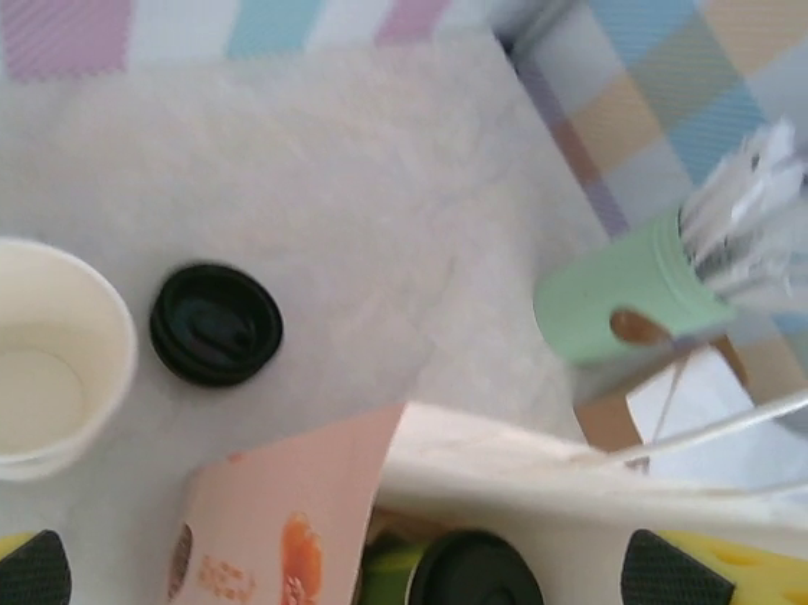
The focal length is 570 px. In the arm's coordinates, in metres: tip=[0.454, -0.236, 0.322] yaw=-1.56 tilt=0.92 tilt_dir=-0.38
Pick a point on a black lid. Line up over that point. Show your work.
Black lid: pixel (218, 323)
Spot straight below the gripper: (123, 568)
Gap right in the image ~ 0.041 m
Gap up in the image ~ 0.161 m
Image right, in the arm's axes = (cos(yaw), sin(yaw)) = (cos(-1.56), sin(-1.56)) = (0.011, -1.000)
Image up, in the arm's axes = (-sin(yaw), cos(yaw)) = (1.000, 0.011)
Move = gap right * image right + gap up * image up = 0.041 * (0.011, -1.000) + 0.161 * (1.000, 0.011) = (0.161, -0.039) m
New position = tip + move = (0.454, -0.236) + (0.161, -0.039) = (0.615, -0.275) m
Length of the move = sqrt(0.161**2 + (-0.039)**2) = 0.166 m
Lined up before the move (within 0.02 m)? 0.166 >= 0.02, so no
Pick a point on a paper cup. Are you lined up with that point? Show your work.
Paper cup: pixel (12, 349)
Spot straight below the gripper: (123, 568)
Gap right in the image ~ -0.077 m
Gap up in the image ~ 0.111 m
Image right, in the arm's axes = (cos(yaw), sin(yaw)) = (cos(-1.56), sin(-1.56)) = (0.011, -1.000)
Image up, in the arm's axes = (-sin(yaw), cos(yaw)) = (1.000, 0.011)
Move = gap right * image right + gap up * image up = -0.077 * (0.011, -1.000) + 0.111 * (1.000, 0.011) = (0.110, 0.078) m
New position = tip + move = (0.454, -0.236) + (0.110, 0.078) = (0.564, -0.158) m
Length of the move = sqrt(0.110**2 + 0.078**2) = 0.135 m
Lined up (within 0.02 m)? 0.135 >= 0.02, so no
